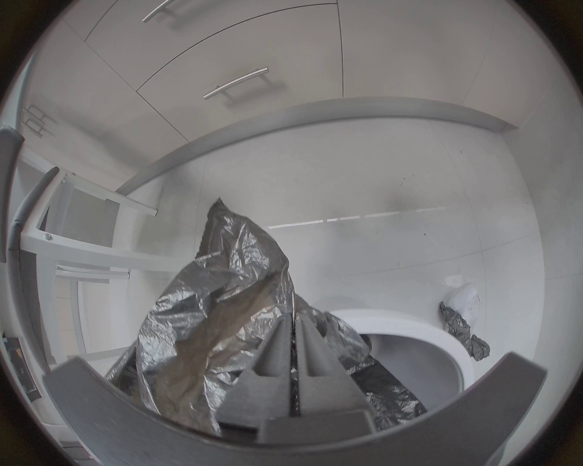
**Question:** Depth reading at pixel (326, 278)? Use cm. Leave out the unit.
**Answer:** 32.9

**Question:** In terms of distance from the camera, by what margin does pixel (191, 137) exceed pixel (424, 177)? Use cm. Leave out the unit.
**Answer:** 5.6

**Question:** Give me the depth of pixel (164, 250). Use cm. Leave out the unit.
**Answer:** 46.2

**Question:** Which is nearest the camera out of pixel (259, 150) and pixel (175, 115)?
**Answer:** pixel (175, 115)

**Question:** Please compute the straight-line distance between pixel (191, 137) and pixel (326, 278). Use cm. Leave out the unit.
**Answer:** 54.0

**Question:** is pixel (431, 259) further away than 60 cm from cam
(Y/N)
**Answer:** N

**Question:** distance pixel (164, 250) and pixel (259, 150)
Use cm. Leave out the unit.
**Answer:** 47.7

